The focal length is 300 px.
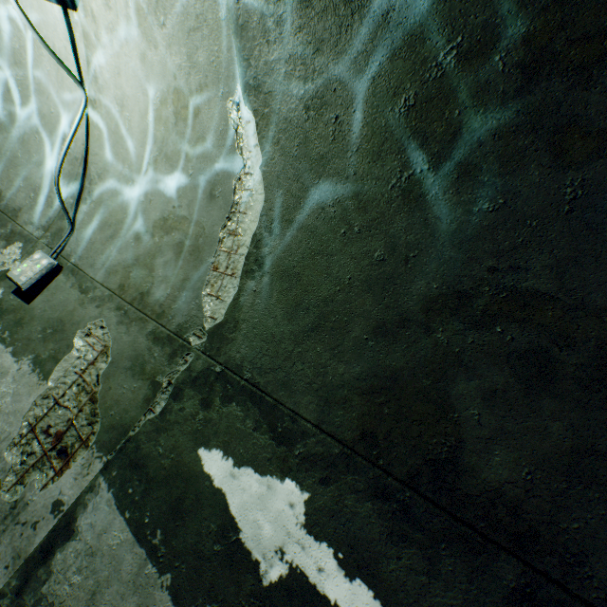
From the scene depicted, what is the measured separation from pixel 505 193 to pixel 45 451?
3.23m

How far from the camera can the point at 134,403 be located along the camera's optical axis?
2.19 m

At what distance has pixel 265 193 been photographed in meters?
2.07

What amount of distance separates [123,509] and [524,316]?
2.29m

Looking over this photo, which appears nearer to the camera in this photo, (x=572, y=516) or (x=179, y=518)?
(x=572, y=516)

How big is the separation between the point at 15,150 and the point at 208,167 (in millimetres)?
2819

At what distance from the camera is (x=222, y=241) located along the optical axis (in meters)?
2.35

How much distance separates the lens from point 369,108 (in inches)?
59.1

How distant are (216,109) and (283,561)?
2723mm

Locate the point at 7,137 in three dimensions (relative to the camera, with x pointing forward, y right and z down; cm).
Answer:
(345, -337, -188)

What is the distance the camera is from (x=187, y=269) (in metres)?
2.55

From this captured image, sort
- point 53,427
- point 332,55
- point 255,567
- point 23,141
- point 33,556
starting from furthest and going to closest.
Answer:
point 23,141
point 53,427
point 33,556
point 332,55
point 255,567

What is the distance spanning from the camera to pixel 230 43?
1896 mm

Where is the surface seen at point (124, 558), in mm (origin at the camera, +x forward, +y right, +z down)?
(1580, -931, 1326)

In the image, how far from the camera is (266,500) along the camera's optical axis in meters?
1.48

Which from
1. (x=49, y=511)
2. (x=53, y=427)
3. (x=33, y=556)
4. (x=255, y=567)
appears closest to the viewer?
(x=255, y=567)

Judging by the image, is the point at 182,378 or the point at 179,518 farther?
the point at 182,378

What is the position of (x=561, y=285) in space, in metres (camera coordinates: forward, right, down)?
(1.13, 0.96, -0.07)

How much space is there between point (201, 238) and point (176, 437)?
4.93 ft

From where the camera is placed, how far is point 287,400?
170cm

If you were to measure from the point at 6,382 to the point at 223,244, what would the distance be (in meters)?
2.36

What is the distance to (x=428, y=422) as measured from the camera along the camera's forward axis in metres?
1.32

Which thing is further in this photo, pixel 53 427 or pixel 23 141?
pixel 23 141
